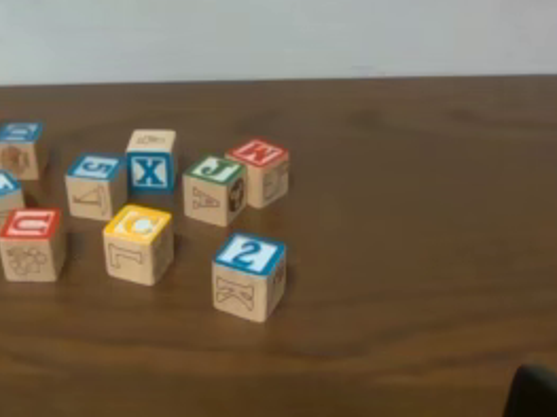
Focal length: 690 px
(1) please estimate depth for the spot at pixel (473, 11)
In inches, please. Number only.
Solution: 23.7
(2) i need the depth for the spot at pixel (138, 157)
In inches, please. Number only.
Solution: 17.3
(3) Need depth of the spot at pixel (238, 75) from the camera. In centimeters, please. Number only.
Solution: 61.6
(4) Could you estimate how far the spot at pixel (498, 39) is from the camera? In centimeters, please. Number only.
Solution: 61.6
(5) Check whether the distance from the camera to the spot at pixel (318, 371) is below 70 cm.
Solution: Yes.
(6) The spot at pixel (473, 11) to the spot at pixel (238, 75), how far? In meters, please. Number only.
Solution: 0.199
